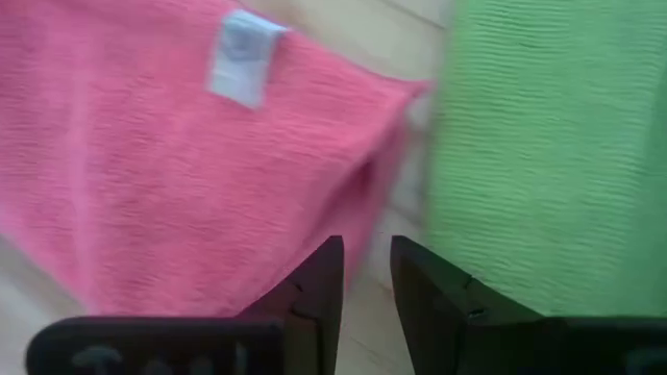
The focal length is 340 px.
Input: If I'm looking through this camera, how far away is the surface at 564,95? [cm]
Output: 10.6
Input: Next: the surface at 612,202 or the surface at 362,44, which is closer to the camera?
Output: surface at 612,202
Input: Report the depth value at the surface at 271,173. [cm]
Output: 13.2
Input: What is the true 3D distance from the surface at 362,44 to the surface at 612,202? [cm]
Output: 10.1
